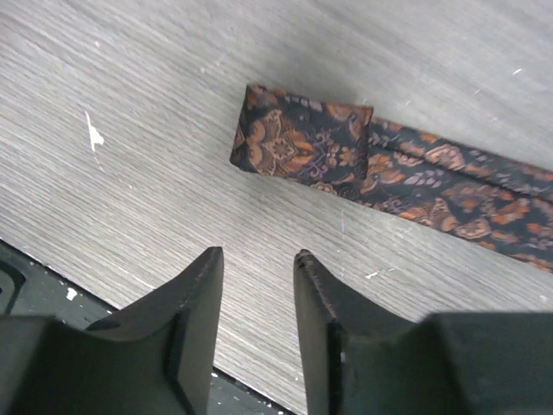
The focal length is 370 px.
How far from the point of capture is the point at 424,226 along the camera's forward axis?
0.222 meters

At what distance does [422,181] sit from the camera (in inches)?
8.33

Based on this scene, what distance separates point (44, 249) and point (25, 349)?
0.255 m

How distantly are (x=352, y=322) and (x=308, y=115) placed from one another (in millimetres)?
119

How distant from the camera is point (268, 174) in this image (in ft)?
0.612

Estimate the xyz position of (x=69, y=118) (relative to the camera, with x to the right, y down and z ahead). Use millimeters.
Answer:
(-127, -54, 225)

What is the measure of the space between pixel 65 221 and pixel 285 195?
147 mm

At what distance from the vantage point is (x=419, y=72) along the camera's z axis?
20.3 cm

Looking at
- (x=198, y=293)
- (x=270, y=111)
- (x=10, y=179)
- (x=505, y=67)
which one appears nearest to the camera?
(x=198, y=293)

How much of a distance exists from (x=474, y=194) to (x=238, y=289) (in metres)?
0.151

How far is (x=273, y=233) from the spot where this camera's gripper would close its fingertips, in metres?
0.083

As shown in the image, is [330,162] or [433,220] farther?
[433,220]

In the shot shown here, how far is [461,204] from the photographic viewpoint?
21.0 cm

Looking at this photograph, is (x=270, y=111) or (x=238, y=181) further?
(x=238, y=181)

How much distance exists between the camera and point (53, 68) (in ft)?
0.716

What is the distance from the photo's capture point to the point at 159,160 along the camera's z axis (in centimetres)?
22.6

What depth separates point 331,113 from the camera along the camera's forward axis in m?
0.177

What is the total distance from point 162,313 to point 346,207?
159 millimetres

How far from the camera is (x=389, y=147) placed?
0.213m

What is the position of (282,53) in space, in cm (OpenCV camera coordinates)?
(0.3, -8.5, 20.6)

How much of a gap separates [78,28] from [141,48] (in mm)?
39

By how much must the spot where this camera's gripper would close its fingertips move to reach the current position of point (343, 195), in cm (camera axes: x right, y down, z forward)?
(4.6, -2.7, 6.5)

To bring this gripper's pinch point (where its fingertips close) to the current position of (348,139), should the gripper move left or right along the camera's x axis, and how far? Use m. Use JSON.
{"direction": "right", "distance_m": 0.042}

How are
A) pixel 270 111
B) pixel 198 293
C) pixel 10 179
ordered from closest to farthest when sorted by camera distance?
pixel 198 293, pixel 270 111, pixel 10 179

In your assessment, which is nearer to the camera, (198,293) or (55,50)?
(198,293)

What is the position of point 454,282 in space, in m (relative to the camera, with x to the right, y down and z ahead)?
(0.108, 0.045, 0.229)

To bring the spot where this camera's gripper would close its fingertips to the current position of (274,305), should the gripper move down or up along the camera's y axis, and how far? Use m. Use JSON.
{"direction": "down", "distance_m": 0.044}
